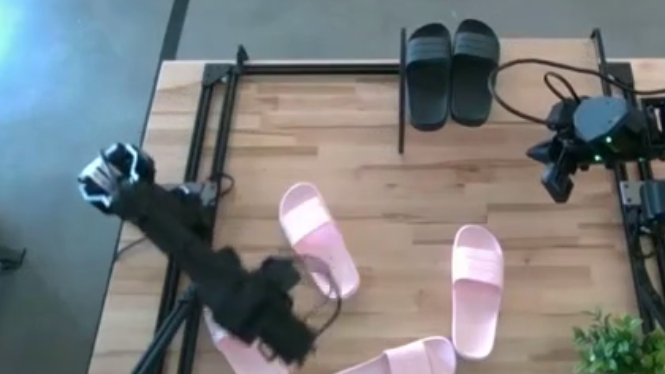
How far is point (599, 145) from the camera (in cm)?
71.9
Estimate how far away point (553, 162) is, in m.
0.74
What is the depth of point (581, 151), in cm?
74.4
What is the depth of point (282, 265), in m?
0.78
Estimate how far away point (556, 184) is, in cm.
72.2
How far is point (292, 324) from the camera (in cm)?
66.6
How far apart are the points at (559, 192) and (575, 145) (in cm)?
7.4
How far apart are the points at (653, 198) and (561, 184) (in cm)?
29.2
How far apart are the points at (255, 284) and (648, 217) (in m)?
0.69
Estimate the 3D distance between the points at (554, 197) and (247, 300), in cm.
44.4
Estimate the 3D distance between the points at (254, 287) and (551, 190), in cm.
42.7
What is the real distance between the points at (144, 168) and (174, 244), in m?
0.12
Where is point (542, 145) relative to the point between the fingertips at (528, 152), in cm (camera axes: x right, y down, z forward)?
1.7, -1.4, -2.6
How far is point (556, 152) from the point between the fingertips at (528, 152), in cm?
7.6
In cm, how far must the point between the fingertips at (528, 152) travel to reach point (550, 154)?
7.9
